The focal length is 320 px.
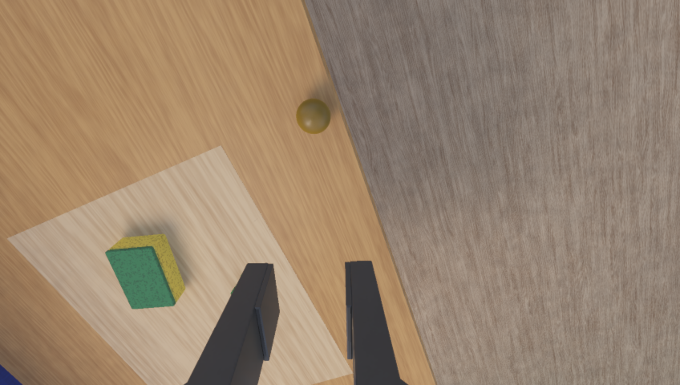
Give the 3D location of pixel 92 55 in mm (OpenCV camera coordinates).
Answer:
(-280, -155, 363)

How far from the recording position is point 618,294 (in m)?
1.532

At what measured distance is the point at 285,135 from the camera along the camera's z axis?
396 millimetres

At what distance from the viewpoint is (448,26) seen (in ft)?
3.565

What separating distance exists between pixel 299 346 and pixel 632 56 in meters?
1.430

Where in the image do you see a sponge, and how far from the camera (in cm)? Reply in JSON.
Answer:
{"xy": [147, 271], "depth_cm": 43.6}

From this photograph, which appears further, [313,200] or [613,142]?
[613,142]

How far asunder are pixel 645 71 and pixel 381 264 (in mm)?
1327

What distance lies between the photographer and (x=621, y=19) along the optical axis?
1072mm

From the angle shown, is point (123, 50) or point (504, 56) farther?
point (504, 56)

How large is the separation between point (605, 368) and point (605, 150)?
1277 millimetres

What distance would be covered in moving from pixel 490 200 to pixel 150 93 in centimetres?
129.6

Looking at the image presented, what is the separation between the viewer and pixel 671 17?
106.7 cm

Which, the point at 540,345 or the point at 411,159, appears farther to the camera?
the point at 540,345

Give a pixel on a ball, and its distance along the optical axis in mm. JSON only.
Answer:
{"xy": [313, 115], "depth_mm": 348}

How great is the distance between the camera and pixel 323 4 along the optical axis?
41.99 inches

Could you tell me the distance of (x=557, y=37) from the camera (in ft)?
3.594

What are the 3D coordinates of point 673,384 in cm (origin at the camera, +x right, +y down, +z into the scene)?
(184.8, 106.3, 177.5)

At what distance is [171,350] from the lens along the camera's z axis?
548 millimetres
